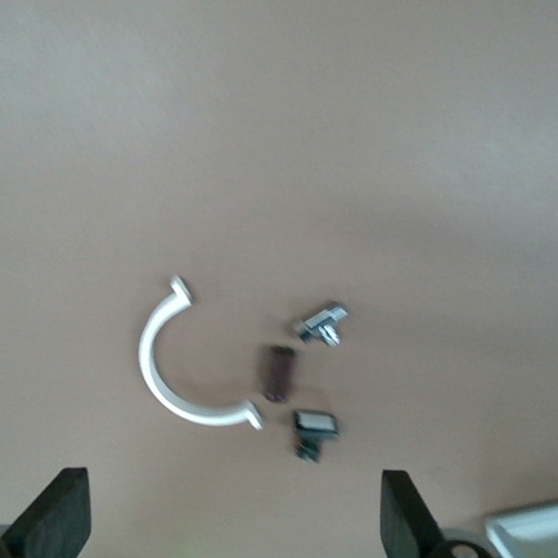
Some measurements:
Input: Which direction and how far sideways to align the fingertips with the white curved clip? Use centimeters. Round it.
Output: Left 3 cm.
Input: how far do the fingers have to go forward to get to the white curved clip
Use centimeters. Round it.
Output: 42 cm.
